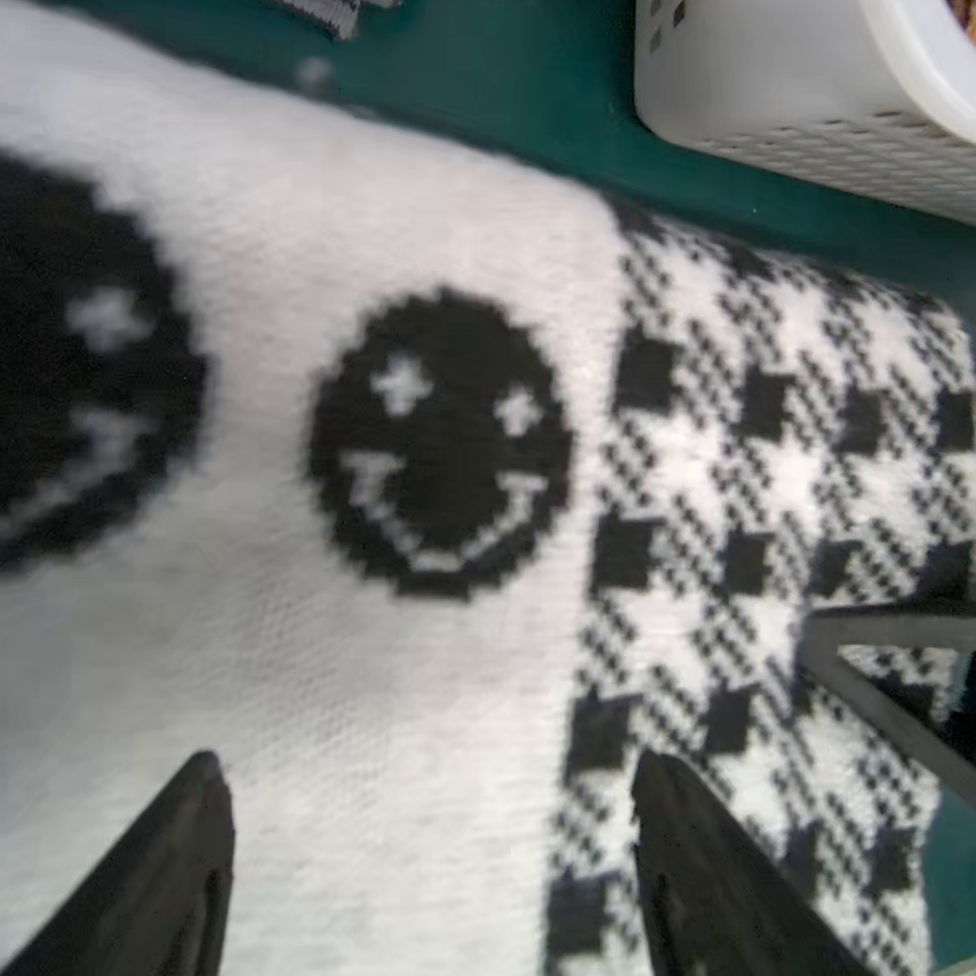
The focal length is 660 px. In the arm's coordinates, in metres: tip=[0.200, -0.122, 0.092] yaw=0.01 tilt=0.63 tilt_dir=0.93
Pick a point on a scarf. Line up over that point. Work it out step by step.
Scarf: at (220, 157)
Where the gripper would land: (346, 687)
Offset right in the image ≈ -0.025 m
Offset up in the image ≈ 0.104 m
Image right, in the arm's axes = (cos(yaw), sin(yaw)) = (cos(0.01), sin(0.01)) = (1.000, 0.010)
Image up, in the arm's axes = (-sin(yaw), cos(yaw)) = (-0.010, 1.000)
Move = offset right × image right + offset up × image up = -0.025 × (1.000, 0.010) + 0.104 × (-0.010, 1.000) = (-0.026, 0.104) m
Target = tip + move = (0.200, -0.122) + (-0.026, 0.104) = (0.174, -0.018) m
Length of the move = √((-0.026)² + 0.104²) = 0.107 m
Already lined up (within 0.02 m)? 0.107 ≥ 0.02, so no
